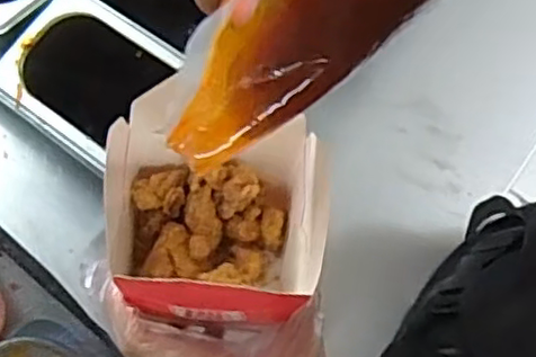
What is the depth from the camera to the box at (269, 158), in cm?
40.9
